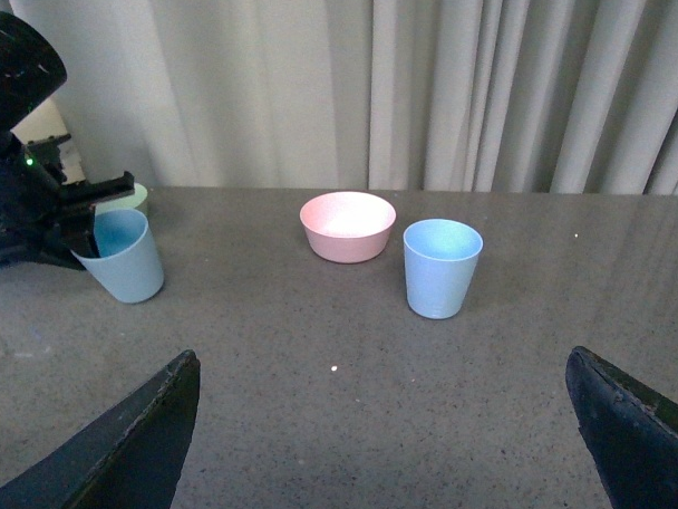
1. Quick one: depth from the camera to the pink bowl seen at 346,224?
626 millimetres
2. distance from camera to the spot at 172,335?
450 millimetres
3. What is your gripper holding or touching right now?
Nothing.
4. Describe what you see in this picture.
A dark speckled tabletop in front of a pale curtain holds a pink bowl and a light blue cup, while at the left a black robotic device is at another light blue cup with a pale green item behind it, and two dark gripper fingers reach in from the bottom corners.
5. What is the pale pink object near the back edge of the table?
It is a small pink bowl.
